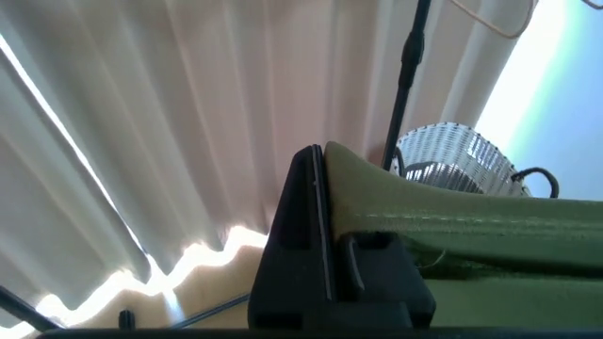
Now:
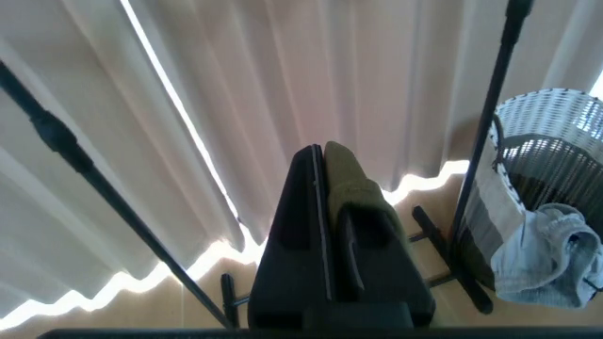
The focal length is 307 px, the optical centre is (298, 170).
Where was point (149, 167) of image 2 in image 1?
[20, 193]
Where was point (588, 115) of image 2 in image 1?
[473, 148]
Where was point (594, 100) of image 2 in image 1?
[478, 135]
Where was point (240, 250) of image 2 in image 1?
[145, 280]
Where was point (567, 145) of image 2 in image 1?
[459, 172]
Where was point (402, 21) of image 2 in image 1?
[315, 50]
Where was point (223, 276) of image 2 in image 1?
[122, 313]
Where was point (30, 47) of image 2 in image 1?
out of view
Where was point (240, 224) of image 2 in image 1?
[145, 253]
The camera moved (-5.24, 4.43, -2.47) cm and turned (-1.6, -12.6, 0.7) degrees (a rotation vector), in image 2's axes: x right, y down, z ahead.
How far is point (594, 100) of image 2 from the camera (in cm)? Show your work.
Same point in image 1: (478, 135)
Lens distortion: small
Without the rotation = (478, 135) rotated by (1.6, 12.6, -0.7) degrees = (585, 116)
Disparity in y = 116 − 100 = 16 px
Pixels from centre = 116 − 170 = -54 px
Depth = (focal length × move down − pixels from centre × move ahead) / disparity = (307 × 4.43 − (-54) × (-2.47)) / 16 = (1360.01 − 133.38) / 16 = 1226.63 / 16 = 76.7 cm
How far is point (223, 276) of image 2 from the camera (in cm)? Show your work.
Same point in image 1: (122, 313)
Lens distortion: small
Without the rotation = (122, 313) rotated by (1.6, 12.6, -0.7) degrees = (206, 292)
Disparity in x = 206 − 223 = -17 px
Pixels from centre = 206 − 298 = -92 px
Depth = (focal length × move right − pixels from centre × move ahead) / disparity = (307 × (-5.24) − (-92) × (-2.47)) / (-17) = (-1608.68 − 227.24) / (-17) = -1835.92 / (-17) = 108.0 cm
